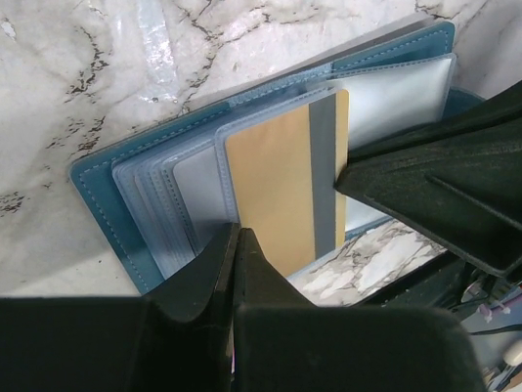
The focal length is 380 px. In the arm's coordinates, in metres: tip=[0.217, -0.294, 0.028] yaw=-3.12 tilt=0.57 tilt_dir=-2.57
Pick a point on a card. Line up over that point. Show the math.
Card: at (278, 184)
Spot straight below the gripper: (214, 210)
Offset right in the image ≈ 0.021 m
Offset up in the image ≈ 0.016 m
Image right, in the arm's axes = (cos(yaw), sin(yaw)) = (cos(-3.12), sin(-3.12)) = (-1.000, -0.022)
Image up, in the arm's axes = (-sin(yaw), cos(yaw)) = (0.022, -1.000)
Move = offset right · image right + offset up · image up = 0.021 · (-1.000, -0.022) + 0.016 · (0.022, -1.000) = (-0.021, -0.016) m
Goal = tip + move = (0.217, -0.294) + (-0.021, -0.016) = (0.196, -0.310) m
Distance to move = √((-0.021)² + (-0.016)²) = 0.026 m
Lined up before the move (within 0.02 m)? 0.026 ≥ 0.02, so no
